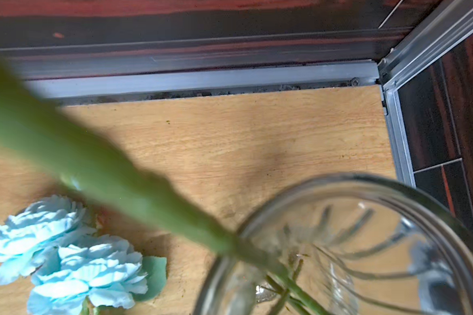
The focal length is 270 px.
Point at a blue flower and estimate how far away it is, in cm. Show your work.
Location: (48, 226)
Endpoints: (19, 213), (49, 259)
Span in pixels = √((49 − 19)² + (259 − 213)²) = 55 px
True span ≈ 4.0 cm
Depth = focal length × true span ÷ span in pixels = 270 × 4.0 ÷ 55 = 19.6 cm
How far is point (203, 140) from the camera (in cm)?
29.3
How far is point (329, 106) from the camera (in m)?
0.32
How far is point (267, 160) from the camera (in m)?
0.30
